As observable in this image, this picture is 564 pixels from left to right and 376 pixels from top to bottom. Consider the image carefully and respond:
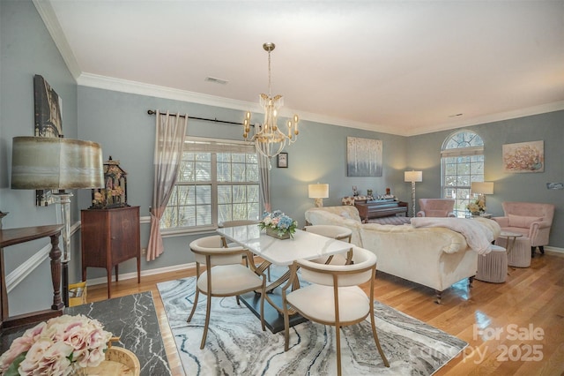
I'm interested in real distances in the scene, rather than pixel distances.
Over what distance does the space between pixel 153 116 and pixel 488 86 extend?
16.7 ft

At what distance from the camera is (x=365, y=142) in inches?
243

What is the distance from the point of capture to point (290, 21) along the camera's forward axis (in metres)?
2.21

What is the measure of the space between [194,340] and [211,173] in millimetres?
2623

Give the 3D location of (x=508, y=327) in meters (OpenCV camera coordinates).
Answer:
(2.13, 1.31, 2.34)

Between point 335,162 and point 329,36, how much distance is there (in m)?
3.43

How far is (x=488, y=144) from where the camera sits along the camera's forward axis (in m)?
5.55

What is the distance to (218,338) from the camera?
7.25 ft

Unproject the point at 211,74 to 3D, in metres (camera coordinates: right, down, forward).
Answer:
(-0.94, -1.50, 3.31)

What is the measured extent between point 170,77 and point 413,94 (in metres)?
3.74

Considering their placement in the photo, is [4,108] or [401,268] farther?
[401,268]

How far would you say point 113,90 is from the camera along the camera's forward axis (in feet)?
11.4

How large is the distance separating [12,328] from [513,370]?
3026 mm

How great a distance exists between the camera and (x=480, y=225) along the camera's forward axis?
2920mm

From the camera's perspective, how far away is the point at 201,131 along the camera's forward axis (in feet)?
13.4

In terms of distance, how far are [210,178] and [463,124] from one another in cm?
592

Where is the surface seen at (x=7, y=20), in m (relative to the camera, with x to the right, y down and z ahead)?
(-1.66, -1.01, 1.51)

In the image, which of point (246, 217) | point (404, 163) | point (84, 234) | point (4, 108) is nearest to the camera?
point (4, 108)

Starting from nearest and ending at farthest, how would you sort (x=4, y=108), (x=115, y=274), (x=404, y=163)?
(x=4, y=108), (x=115, y=274), (x=404, y=163)

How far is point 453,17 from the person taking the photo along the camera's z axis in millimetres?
2186

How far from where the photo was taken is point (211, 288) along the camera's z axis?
7.11ft

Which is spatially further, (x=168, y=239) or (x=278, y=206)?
(x=278, y=206)

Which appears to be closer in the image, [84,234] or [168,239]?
[84,234]
